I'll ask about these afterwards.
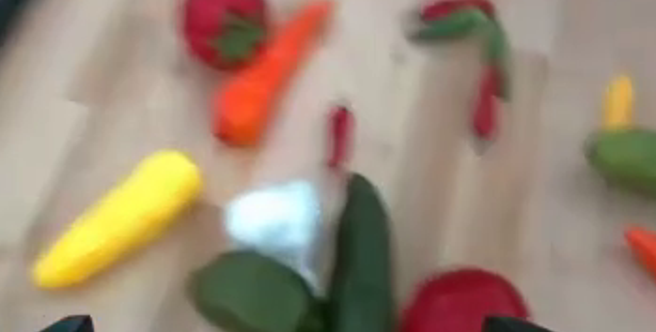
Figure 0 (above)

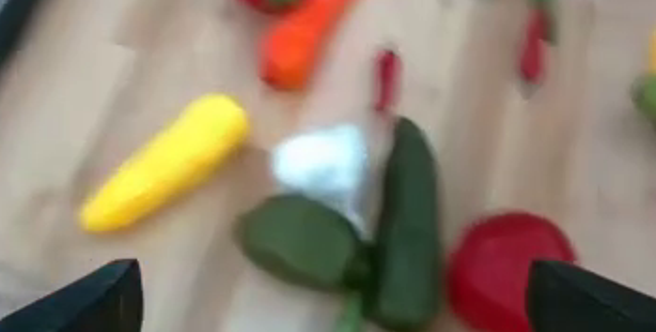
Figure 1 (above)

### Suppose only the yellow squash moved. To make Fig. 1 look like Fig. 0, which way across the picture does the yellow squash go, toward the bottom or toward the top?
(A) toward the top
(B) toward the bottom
B

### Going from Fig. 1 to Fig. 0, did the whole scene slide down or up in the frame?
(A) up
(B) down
B

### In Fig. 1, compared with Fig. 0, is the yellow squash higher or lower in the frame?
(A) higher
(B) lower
A

